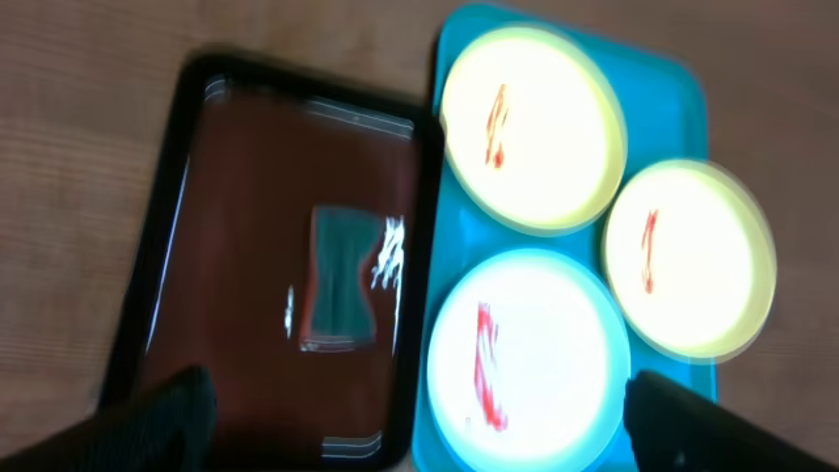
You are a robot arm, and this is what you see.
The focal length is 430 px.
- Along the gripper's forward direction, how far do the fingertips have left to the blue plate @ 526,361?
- 0.21 m
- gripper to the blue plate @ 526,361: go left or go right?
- right
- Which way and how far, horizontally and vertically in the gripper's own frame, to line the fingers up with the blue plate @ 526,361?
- right: 0.09 m, down: 0.18 m
